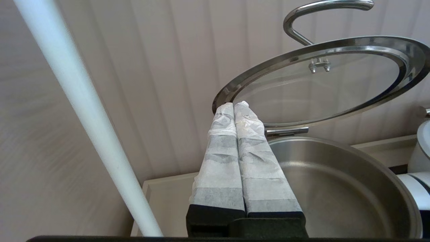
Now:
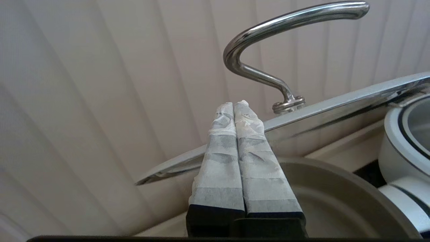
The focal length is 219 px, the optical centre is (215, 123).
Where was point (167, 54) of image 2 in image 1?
[244, 40]
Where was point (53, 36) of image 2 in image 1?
[181, 17]
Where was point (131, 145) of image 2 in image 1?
[203, 100]
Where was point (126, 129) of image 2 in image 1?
[204, 88]
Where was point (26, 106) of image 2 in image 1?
[153, 57]
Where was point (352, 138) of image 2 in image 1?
[386, 144]
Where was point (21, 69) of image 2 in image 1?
[159, 34]
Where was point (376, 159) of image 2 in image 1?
[406, 163]
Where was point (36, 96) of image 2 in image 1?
[160, 52]
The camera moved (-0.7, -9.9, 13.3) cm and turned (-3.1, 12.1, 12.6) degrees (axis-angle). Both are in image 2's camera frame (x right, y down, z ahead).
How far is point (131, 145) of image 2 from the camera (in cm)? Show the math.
Match in image 1: (203, 100)
Lens distortion: small
Corrected for the turn = (203, 100) rotated by (3.1, -12.1, -12.6) degrees = (149, 95)
Parallax in y = 95 - 145 = -50 px
Pixels from centre = 95 - 123 = -28 px
Depth = (focal length * move down - pixels from centre * move ahead) / parallax = (219 * (-9.9) - (-28) * 13.3) / (-50) = (-2168.1 - (-372.4)) / (-50) = -1795.7 / (-50) = 35.9 cm
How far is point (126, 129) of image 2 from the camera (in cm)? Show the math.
Match in image 1: (204, 88)
Lens distortion: small
Corrected for the turn = (204, 88) rotated by (3.1, -12.1, -12.6) degrees = (147, 83)
Parallax in y = 83 - 129 = -46 px
Pixels from centre = 83 - 123 = -40 px
Depth = (focal length * move down - pixels from centre * move ahead) / parallax = (219 * (-9.9) - (-40) * 13.3) / (-46) = (-2168.1 - (-532)) / (-46) = -1636.1 / (-46) = 35.6 cm
